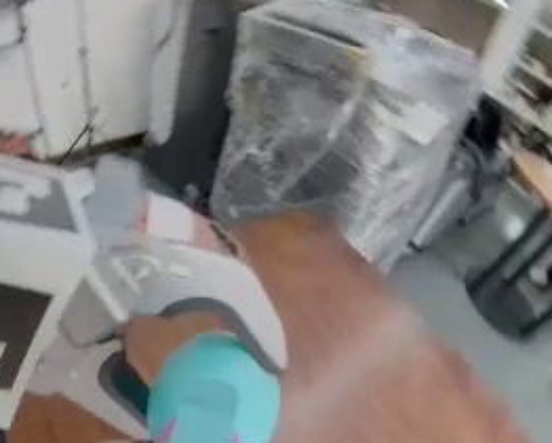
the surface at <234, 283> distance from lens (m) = 0.145
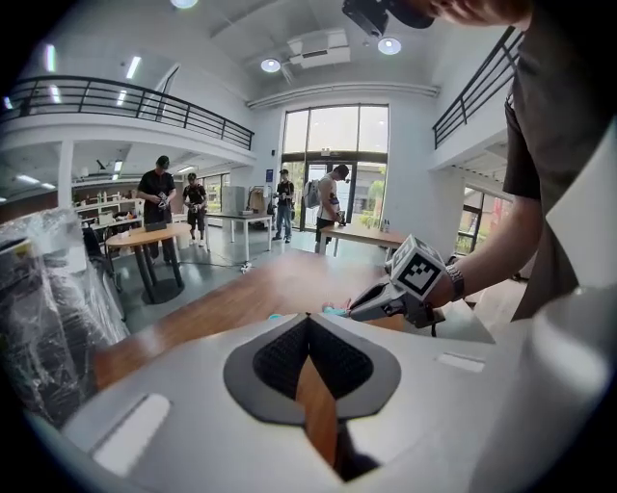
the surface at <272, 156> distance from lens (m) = 4.522
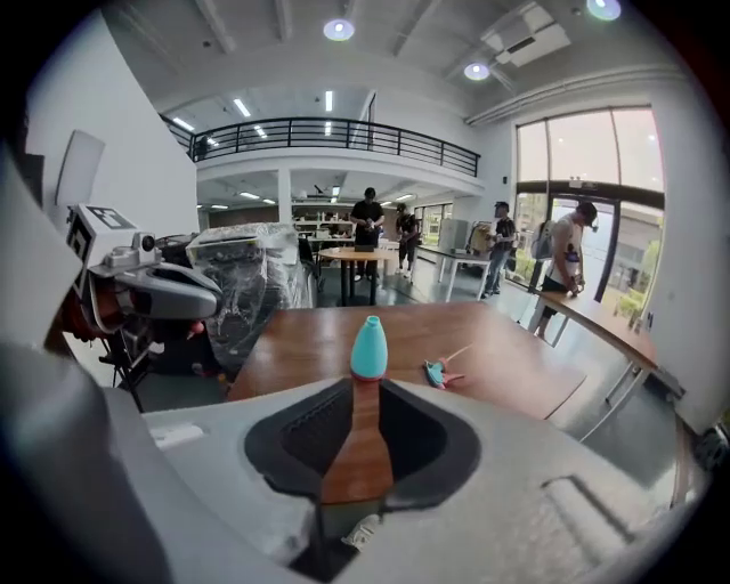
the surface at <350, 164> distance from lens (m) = 3.301
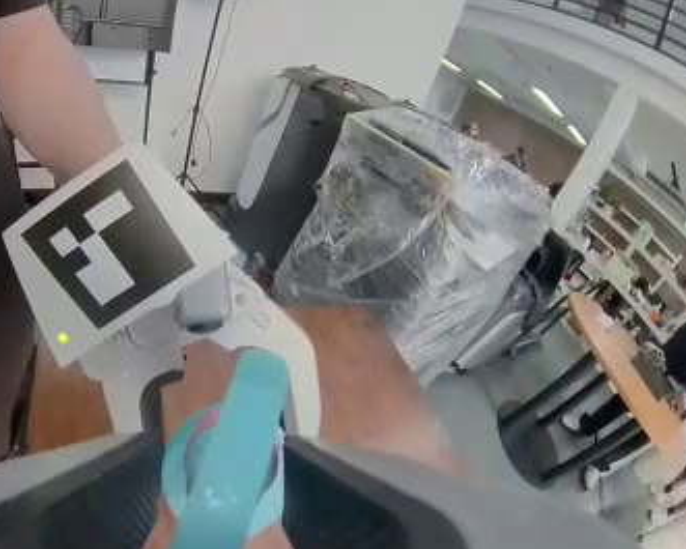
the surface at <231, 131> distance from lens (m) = 1.681
